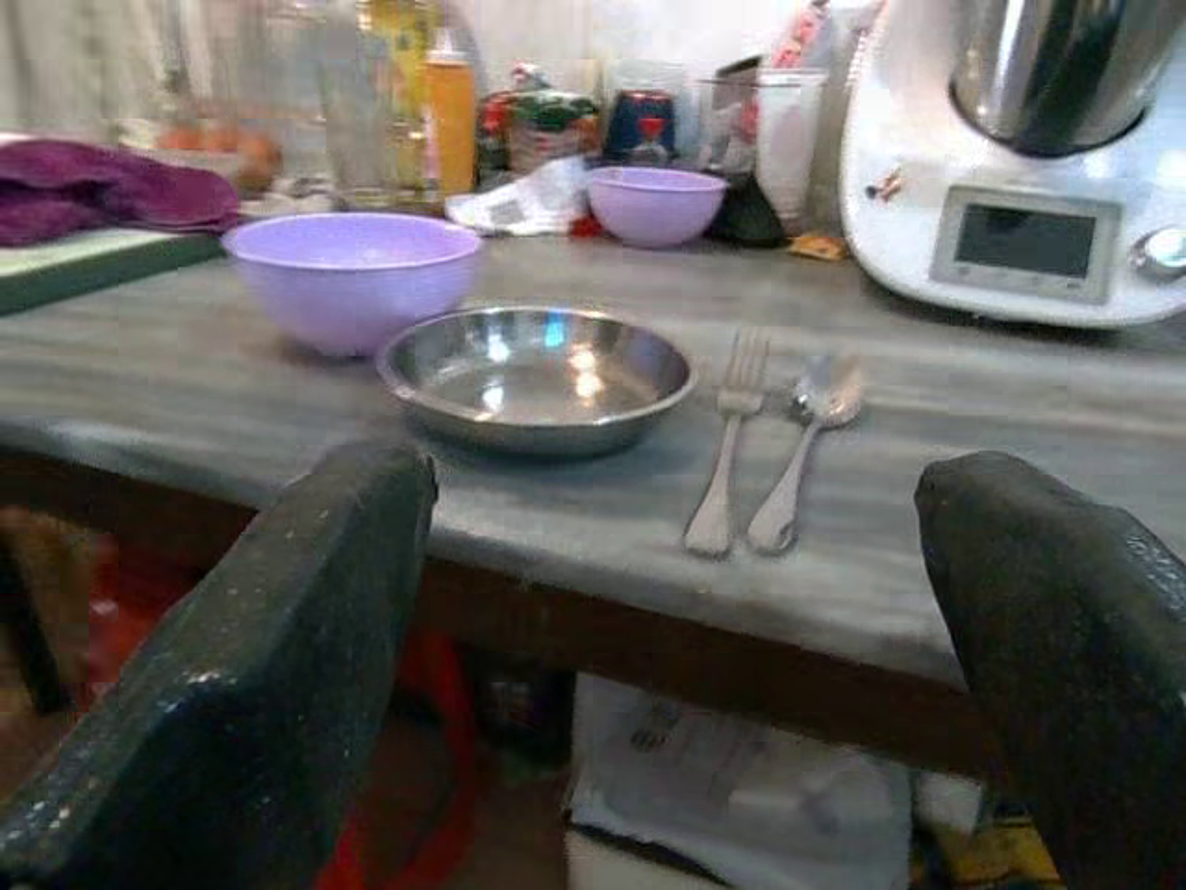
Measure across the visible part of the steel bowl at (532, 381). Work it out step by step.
Actual size ≈ 14.7 cm
Edges: (384, 381), (695, 381)
Size in the image = 695 - 384 = 311 px
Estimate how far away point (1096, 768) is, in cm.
6.7
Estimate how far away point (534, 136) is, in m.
0.79
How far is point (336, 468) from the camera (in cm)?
8.6
